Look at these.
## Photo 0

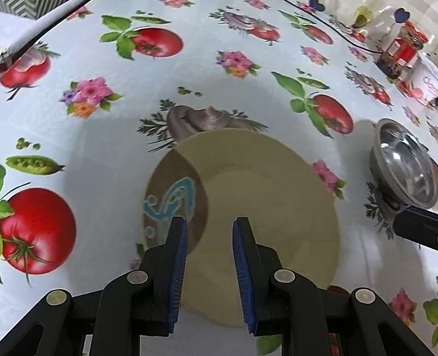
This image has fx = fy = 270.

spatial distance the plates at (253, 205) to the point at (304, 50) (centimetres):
32.1
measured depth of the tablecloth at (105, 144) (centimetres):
20.9
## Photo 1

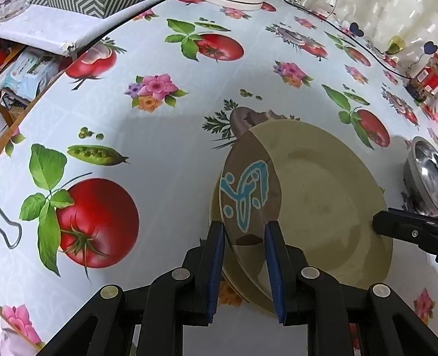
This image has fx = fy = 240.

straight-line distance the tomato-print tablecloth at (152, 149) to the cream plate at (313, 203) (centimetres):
13.3
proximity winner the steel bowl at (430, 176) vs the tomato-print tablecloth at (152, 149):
tomato-print tablecloth
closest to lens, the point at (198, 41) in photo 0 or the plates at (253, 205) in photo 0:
plates at (253, 205) in photo 0
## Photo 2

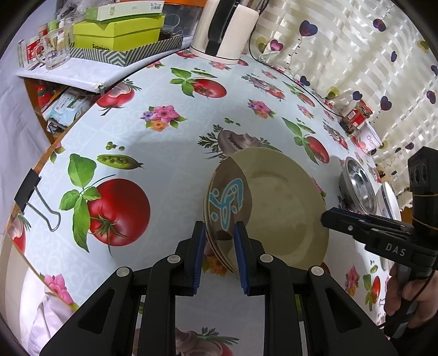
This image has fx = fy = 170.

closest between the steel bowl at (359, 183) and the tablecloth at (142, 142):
tablecloth
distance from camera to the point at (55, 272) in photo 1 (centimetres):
12.8
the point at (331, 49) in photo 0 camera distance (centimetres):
43.4
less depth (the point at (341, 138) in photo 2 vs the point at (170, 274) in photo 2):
point at (170, 274) in photo 2
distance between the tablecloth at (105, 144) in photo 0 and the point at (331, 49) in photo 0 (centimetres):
43.8
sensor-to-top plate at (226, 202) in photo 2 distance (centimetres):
14.1
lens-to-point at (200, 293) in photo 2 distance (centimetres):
12.7
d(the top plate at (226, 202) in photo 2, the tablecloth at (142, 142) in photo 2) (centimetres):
12.0
